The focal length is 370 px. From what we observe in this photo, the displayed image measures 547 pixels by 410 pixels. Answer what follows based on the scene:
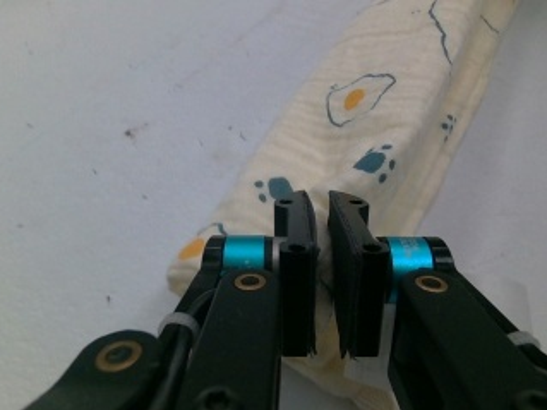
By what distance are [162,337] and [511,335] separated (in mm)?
59

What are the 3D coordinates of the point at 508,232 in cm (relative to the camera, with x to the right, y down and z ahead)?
(9.6, 1.1, 14.9)

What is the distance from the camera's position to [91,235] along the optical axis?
0.160 m

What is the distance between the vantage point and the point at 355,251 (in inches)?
3.08

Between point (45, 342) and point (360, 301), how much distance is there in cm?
12.1

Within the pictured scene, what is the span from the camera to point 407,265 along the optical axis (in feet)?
0.255

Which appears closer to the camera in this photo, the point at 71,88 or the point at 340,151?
the point at 340,151

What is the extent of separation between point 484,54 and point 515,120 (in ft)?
0.155

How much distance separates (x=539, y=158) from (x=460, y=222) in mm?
56

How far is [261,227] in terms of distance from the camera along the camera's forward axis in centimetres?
13.6

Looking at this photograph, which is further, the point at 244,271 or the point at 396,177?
the point at 396,177

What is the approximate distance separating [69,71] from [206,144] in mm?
113

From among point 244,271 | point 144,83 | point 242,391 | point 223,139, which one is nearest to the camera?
point 242,391

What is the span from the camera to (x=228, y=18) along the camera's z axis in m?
0.250

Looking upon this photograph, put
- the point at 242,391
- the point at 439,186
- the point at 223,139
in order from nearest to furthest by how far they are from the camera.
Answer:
1. the point at 242,391
2. the point at 439,186
3. the point at 223,139

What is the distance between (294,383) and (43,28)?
28.1 centimetres

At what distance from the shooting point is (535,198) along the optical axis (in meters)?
0.157

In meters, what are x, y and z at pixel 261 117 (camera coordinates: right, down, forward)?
(-0.006, -0.046, 0.194)

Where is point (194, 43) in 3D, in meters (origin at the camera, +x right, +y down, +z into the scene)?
(-0.050, -0.102, 0.235)

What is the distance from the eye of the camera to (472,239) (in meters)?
0.148

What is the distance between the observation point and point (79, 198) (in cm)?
17.3

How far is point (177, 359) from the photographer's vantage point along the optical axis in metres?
0.058

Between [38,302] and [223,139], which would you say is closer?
[38,302]
